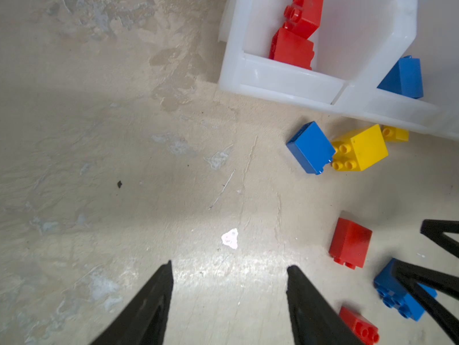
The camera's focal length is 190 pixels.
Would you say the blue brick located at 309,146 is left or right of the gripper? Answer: right
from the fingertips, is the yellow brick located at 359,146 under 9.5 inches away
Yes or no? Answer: Yes
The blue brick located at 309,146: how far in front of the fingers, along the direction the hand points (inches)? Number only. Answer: 4.5
